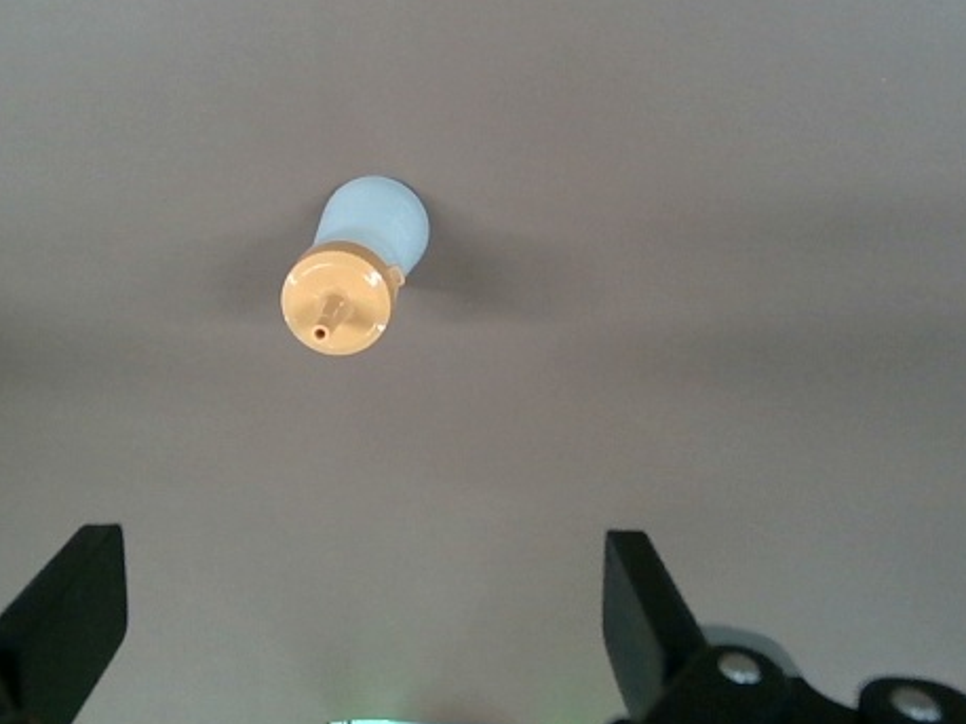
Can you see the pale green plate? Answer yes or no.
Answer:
no
